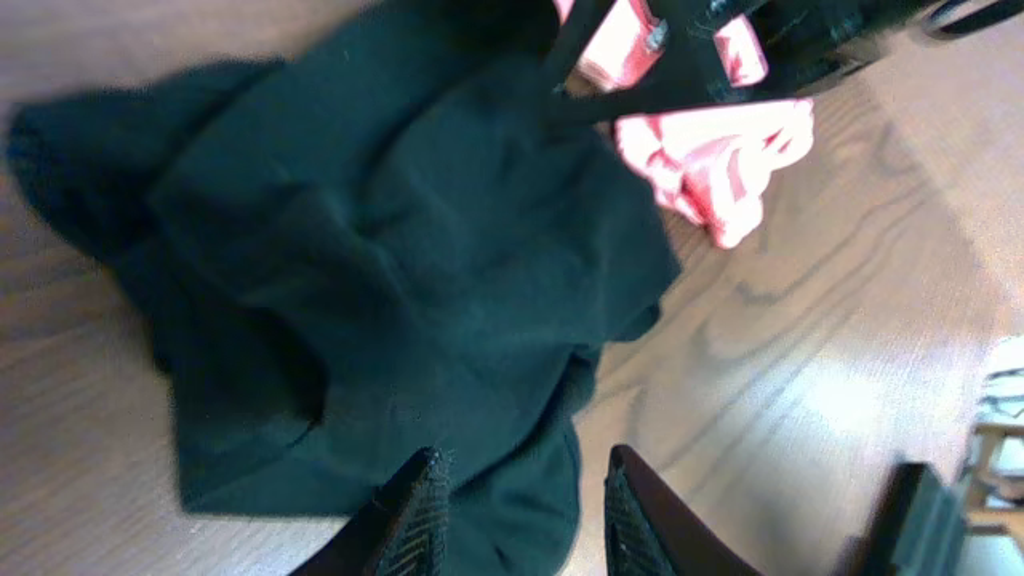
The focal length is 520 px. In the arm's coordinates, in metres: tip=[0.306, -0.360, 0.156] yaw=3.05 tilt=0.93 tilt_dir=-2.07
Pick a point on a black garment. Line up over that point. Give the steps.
Black garment: pixel (322, 287)
Spot straight below the gripper: (345, 479)
Offset right in the picture ≈ -0.022 m
Offset up in the picture ≈ 0.077 m
Picture right, in the arm's axes = (cos(yaw), sin(yaw)) = (cos(3.05), sin(3.05)) = (-0.996, 0.091)
Picture up, in the arm's axes = (-sin(yaw), cos(yaw)) = (-0.091, -0.996)
Move = offset right × picture right + offset up × picture up = -0.022 × (-0.996, 0.091) + 0.077 × (-0.091, -0.996) = (0.015, -0.079) m
Target = tip + move = (0.306, -0.360) + (0.015, -0.079) = (0.321, -0.439) m
Distance to move = √(0.015² + (-0.079)²) = 0.080 m
Lined up before moving (within 0.02 m)? 0.080 ≥ 0.02, so no
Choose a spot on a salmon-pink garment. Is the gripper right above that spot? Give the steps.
Salmon-pink garment: pixel (706, 152)
Spot straight below the gripper: (345, 479)
Offset right in the picture ≈ 0.214 m
Offset up in the picture ≈ 0.220 m
Picture right, in the arm's axes = (cos(yaw), sin(yaw)) = (cos(3.05), sin(3.05)) = (-0.996, 0.091)
Picture up, in the arm's axes = (-sin(yaw), cos(yaw)) = (-0.091, -0.996)
Move = offset right × picture right + offset up × picture up = 0.214 × (-0.996, 0.091) + 0.220 × (-0.091, -0.996) = (-0.233, -0.200) m
Target = tip + move = (0.306, -0.360) + (-0.233, -0.200) = (0.073, -0.560) m
Distance to move = √((-0.233)² + (-0.200)²) = 0.307 m
Lined up (within 0.02 m)? 0.307 ≥ 0.02, so no
